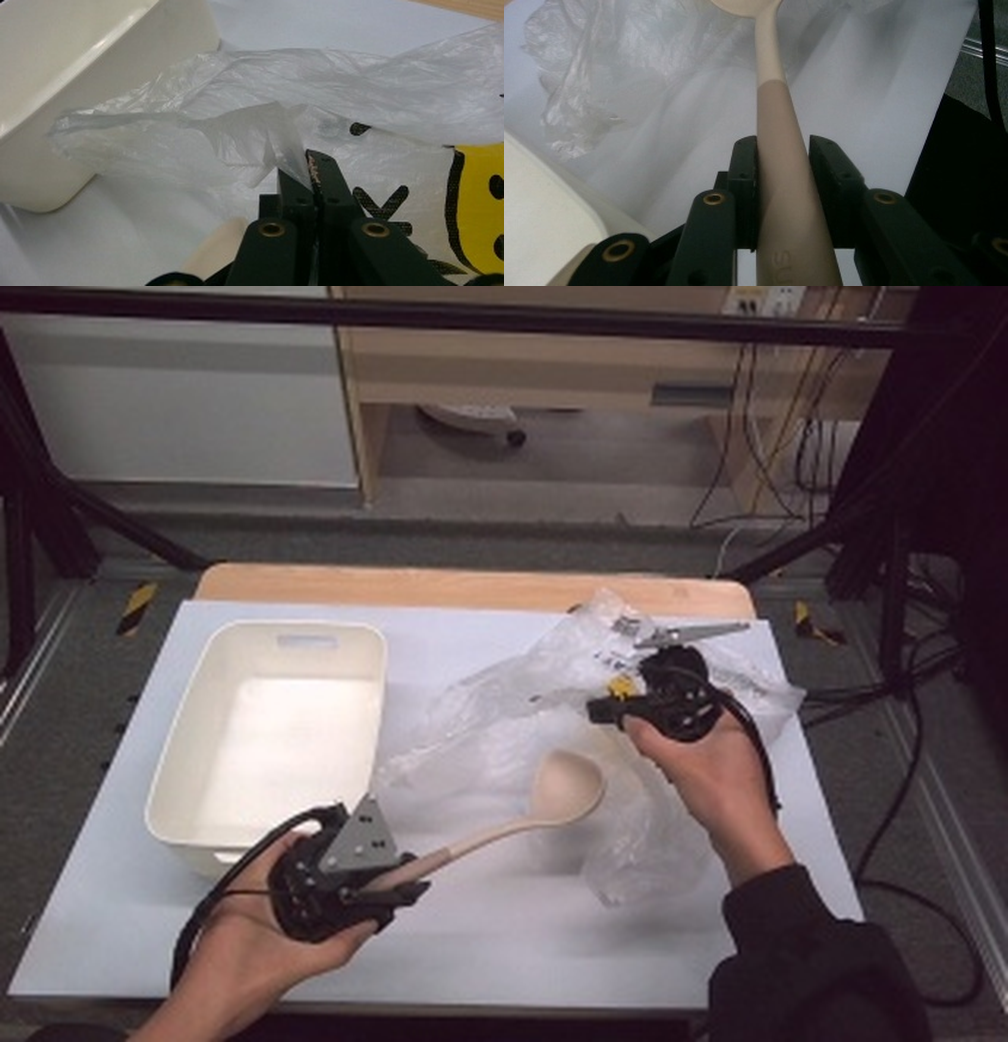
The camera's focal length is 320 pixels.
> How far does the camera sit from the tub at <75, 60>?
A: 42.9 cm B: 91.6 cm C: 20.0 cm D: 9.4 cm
A: 42.9 cm
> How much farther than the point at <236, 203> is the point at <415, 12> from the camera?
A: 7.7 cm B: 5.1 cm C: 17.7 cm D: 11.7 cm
B: 5.1 cm
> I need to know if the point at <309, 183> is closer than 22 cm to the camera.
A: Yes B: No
A: Yes
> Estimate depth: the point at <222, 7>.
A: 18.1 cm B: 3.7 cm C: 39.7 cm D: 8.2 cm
C: 39.7 cm
